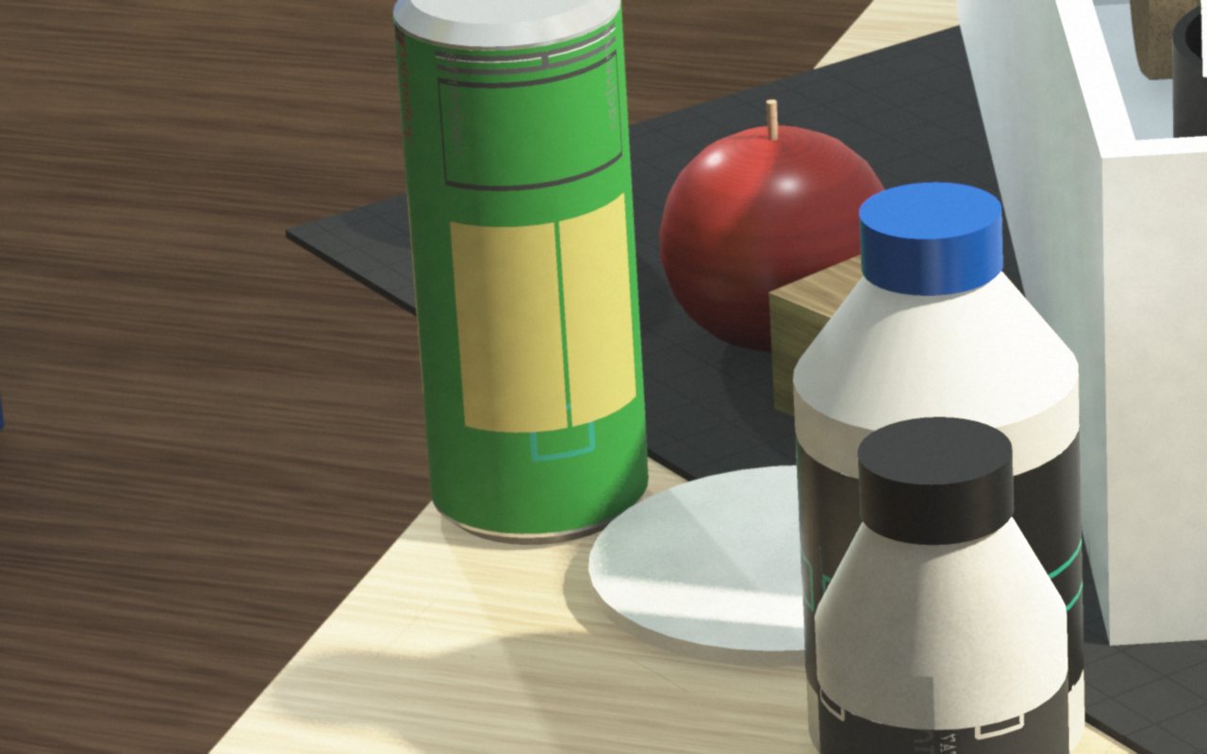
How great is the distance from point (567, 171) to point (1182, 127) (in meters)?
0.153

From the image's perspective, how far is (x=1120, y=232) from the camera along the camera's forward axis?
1112 mm

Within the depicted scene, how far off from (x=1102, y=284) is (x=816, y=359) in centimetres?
7.6

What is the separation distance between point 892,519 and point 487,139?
8.90 inches

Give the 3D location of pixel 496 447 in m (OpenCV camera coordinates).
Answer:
(-0.025, 0.017, 1.208)

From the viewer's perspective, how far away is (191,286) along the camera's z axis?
3.128 meters

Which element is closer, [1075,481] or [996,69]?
[1075,481]

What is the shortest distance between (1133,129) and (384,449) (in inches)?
59.59

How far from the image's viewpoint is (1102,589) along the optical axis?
3.819 feet

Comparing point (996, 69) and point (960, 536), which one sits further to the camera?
point (996, 69)

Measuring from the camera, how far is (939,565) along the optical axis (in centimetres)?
98.0

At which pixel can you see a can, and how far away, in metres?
(523,263), 1.186 metres

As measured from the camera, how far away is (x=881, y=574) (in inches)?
38.77

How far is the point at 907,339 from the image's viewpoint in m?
1.067

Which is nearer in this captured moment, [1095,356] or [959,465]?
[959,465]

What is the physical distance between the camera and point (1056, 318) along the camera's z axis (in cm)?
124.2

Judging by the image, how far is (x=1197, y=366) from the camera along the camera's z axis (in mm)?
1126

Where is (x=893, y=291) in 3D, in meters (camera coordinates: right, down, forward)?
(0.061, -0.018, 1.069)
